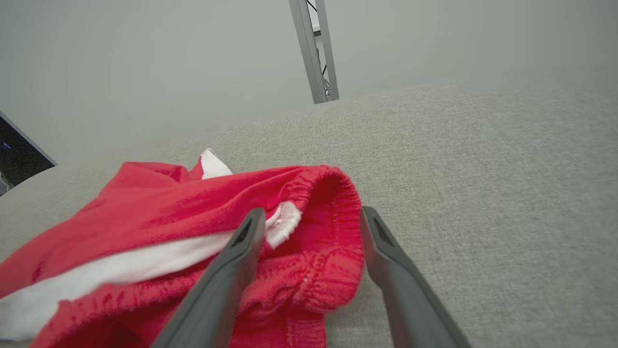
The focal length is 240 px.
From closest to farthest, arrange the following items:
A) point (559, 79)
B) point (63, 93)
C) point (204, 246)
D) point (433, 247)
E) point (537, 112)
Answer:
point (204, 246) → point (433, 247) → point (537, 112) → point (559, 79) → point (63, 93)

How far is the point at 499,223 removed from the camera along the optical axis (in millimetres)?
132

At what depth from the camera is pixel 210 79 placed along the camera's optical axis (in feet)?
1.978

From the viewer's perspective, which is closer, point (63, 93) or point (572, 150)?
point (572, 150)

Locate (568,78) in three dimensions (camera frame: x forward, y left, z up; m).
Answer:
(0.229, -0.263, 0.116)

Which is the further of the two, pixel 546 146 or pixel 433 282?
pixel 546 146

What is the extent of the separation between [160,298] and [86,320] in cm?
2.3

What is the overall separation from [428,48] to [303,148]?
47.2cm

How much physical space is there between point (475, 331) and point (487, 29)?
623mm

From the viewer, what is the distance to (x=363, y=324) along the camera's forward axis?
0.375ft

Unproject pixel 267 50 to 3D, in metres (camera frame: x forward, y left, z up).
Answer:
(0.548, 0.094, 0.325)

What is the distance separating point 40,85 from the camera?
2.121ft

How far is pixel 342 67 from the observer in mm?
565

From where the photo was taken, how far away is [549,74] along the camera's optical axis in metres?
0.242

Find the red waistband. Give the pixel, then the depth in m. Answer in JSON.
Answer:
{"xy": [333, 227], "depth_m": 0.127}

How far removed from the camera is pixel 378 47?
52.7cm

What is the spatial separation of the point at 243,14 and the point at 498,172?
56.9 cm

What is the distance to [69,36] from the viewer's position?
0.554 metres
